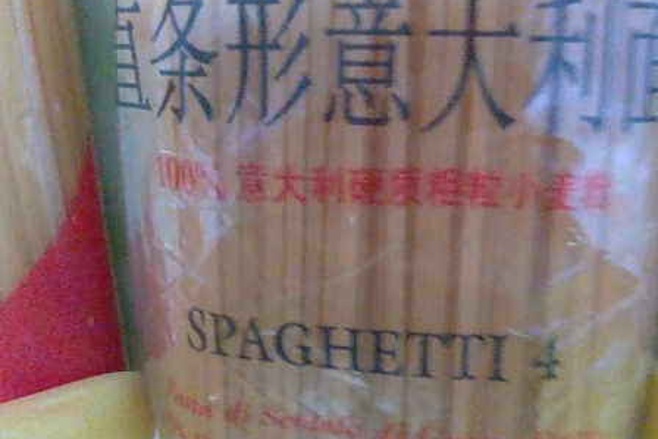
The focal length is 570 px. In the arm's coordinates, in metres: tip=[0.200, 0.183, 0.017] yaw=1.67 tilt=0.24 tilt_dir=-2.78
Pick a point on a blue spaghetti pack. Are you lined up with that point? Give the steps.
Blue spaghetti pack: at (391, 185)
Where the gripper would land: (390, 395)
Gap right in the image: about 0.003 m
Gap up in the image: about 0.041 m
Image right, in the arm's axes = (cos(yaw), sin(yaw)) = (cos(1.67), sin(1.67)) = (-0.099, 0.995)
Image up, in the arm's axes = (-sin(yaw), cos(yaw)) = (-0.995, -0.099)
Move = gap right * image right + gap up * image up = 0.003 * (-0.099, 0.995) + 0.041 * (-0.995, -0.099) = (-0.041, -0.001) m
New position = tip + move = (0.200, 0.183) + (-0.041, -0.001) = (0.159, 0.182) m
Length of the move = sqrt((-0.041)^2 + (-0.001)^2) = 0.041 m
Lined up (within 0.02 m)? 0.041 >= 0.02, so no
